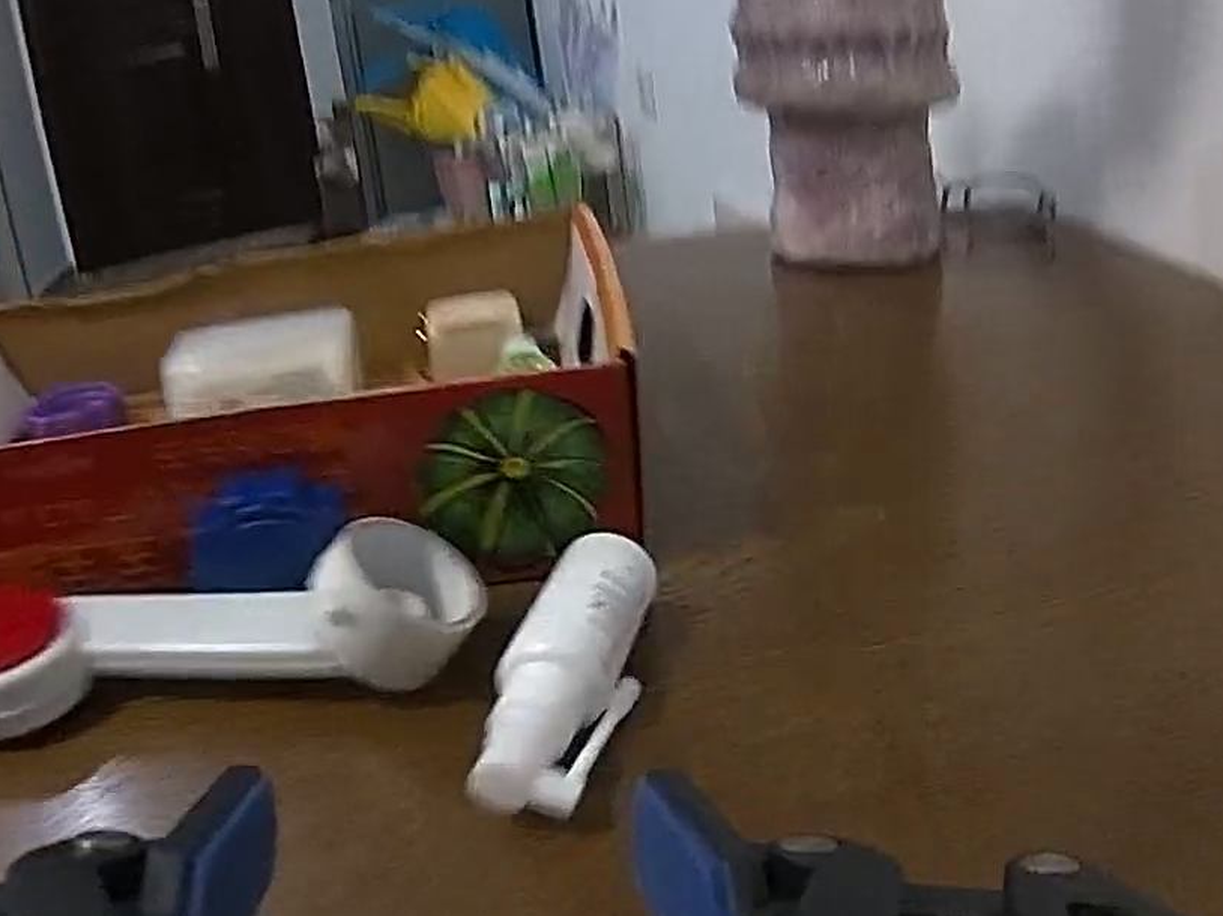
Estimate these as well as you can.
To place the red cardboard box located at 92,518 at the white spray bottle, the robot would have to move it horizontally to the right in the image.
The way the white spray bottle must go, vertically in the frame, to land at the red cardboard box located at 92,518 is up.
